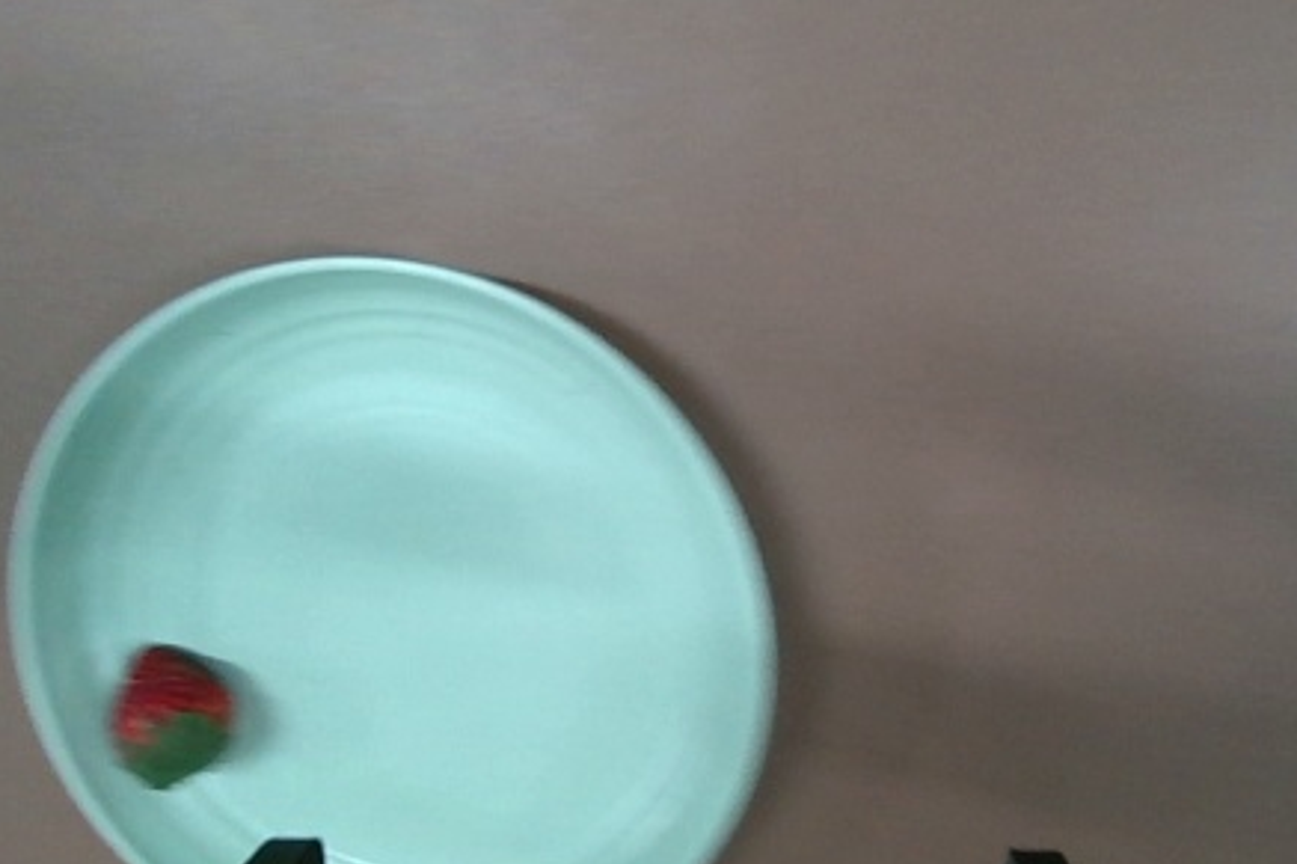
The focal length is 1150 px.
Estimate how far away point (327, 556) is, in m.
0.314
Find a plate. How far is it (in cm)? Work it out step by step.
Position in the image: (449, 601)
Edge pixels: (33, 455), (752, 782)
Size in the image = √((752 − 33)² + (782 − 455)²) = 790 px
Real size ≈ 20.1 cm
Depth = focal length × real size ÷ size in the image = 1150 × 20.1 ÷ 790 = 29.3 cm
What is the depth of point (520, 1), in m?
0.282
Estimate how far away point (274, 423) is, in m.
0.306
